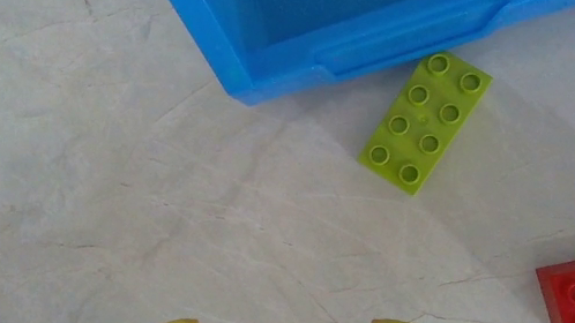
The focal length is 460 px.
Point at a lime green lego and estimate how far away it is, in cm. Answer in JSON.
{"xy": [434, 103], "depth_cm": 20.5}
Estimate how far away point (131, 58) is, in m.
0.258
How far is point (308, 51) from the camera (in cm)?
17.9
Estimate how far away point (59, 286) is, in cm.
26.5
